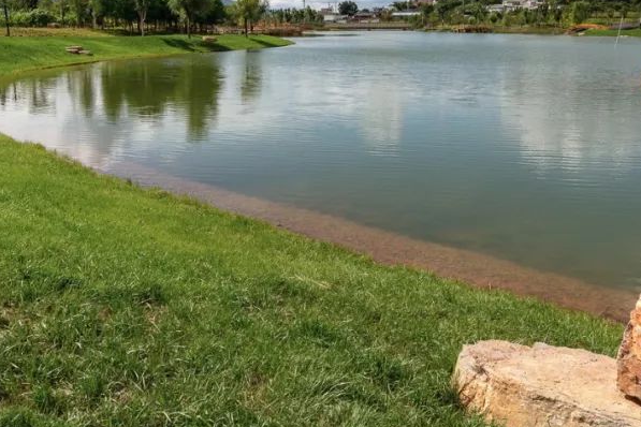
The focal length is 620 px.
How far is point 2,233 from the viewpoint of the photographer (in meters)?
7.93

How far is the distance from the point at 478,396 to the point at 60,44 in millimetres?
66394

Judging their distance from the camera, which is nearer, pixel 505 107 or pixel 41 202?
pixel 41 202

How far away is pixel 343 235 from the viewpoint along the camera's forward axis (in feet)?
46.1

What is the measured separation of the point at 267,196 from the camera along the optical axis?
17022 mm

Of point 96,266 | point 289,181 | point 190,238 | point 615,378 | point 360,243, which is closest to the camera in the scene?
point 615,378

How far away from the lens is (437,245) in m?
13.5

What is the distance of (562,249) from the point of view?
1294 centimetres

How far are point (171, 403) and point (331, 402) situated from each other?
1.26m

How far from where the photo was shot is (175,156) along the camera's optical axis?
2178cm

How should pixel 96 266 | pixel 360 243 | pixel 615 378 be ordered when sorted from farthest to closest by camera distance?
pixel 360 243, pixel 96 266, pixel 615 378

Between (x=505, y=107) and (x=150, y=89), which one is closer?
(x=505, y=107)

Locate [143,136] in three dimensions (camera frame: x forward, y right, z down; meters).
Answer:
(25.13, -6.99, -3.10)

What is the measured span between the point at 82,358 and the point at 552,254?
9.94 metres

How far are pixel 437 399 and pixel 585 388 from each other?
1248mm

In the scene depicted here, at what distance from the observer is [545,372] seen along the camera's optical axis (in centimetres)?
535

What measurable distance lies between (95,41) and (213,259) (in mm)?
67674

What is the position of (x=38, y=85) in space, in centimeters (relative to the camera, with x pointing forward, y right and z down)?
(4209, -1860, -859)

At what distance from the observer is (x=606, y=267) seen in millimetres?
12045

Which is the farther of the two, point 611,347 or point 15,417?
point 611,347

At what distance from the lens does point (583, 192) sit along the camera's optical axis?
54.7 ft

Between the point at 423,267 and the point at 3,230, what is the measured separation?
7.20 meters

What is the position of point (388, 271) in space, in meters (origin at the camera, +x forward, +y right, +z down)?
(10.81, 1.18, 0.99)
